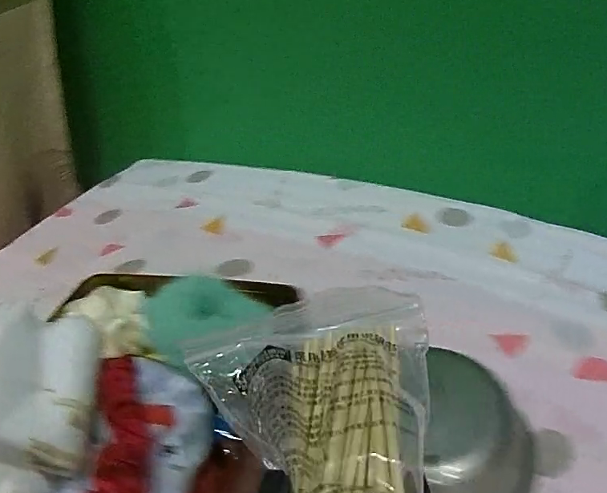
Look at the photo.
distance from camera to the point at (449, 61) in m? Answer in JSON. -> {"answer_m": 0.431}
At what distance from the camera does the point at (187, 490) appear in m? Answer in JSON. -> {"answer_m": 0.174}
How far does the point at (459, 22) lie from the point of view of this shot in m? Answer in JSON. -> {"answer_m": 0.407}
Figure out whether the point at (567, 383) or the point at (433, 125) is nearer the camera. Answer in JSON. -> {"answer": "point at (567, 383)"}
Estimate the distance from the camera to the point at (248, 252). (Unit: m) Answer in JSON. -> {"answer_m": 0.439}
